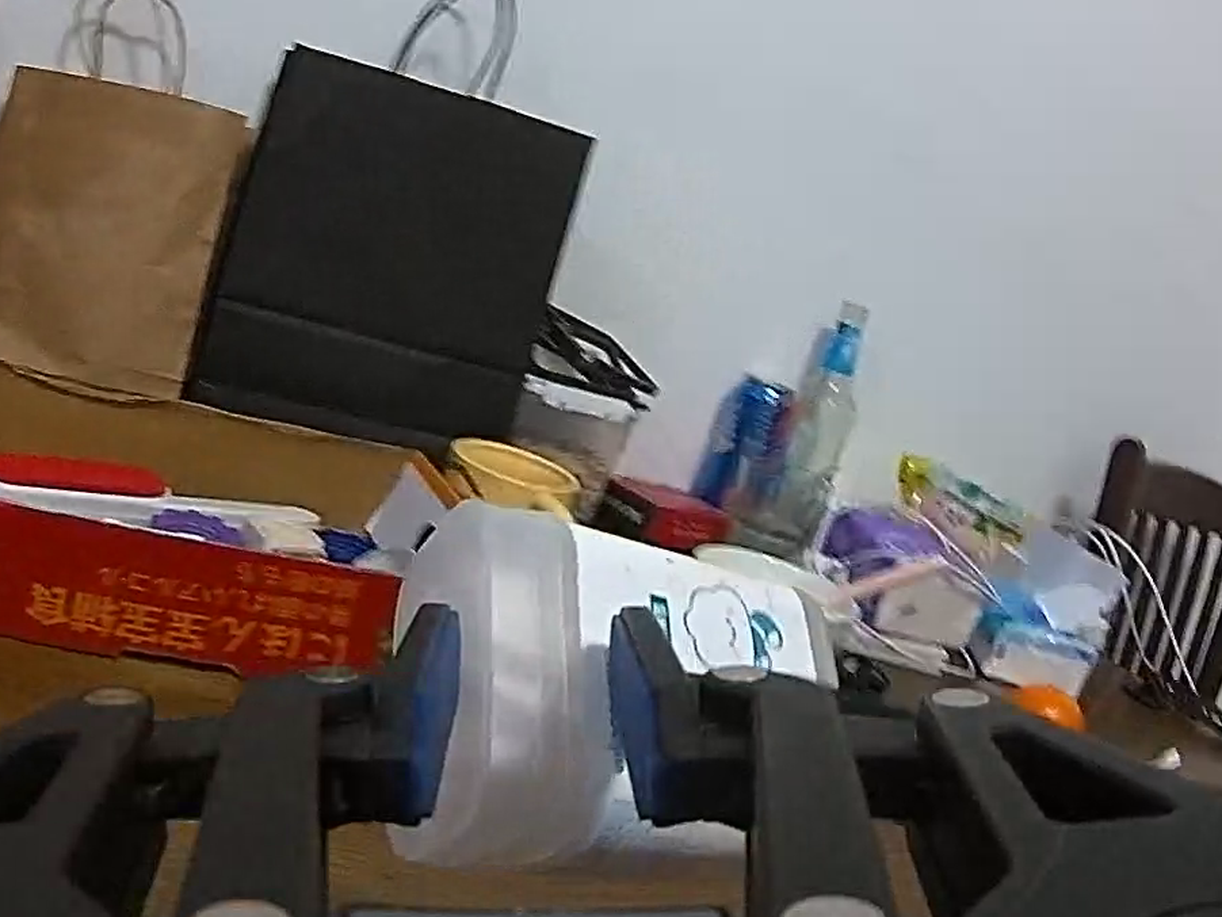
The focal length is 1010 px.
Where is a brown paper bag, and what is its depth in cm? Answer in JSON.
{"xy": [87, 252], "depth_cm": 73.2}
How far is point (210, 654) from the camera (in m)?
0.448
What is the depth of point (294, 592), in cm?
45.4
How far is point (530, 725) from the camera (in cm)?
14.2
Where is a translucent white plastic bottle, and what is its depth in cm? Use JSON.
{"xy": [546, 673], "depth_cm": 14.7}
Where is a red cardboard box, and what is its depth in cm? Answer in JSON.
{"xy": [113, 589], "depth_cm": 42.2}
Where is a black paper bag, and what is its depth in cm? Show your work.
Location: (398, 266)
Edge pixels: (224, 216), (548, 310)
Apparent size = √((548 − 224)² + (310 − 216)²) = 337 px
Actual size ≈ 26.4 cm
Depth = focal length × actual size ÷ apparent size = 1010 × 26.4 ÷ 337 = 79.1 cm
